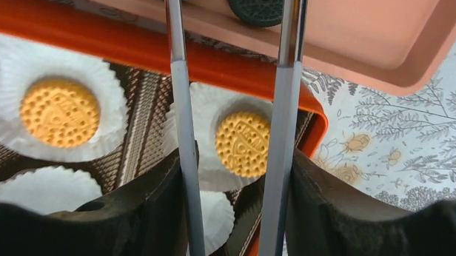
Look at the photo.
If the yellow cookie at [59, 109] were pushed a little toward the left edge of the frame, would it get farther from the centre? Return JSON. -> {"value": "yes"}
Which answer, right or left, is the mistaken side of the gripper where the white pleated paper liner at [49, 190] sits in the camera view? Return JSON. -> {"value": "right"}
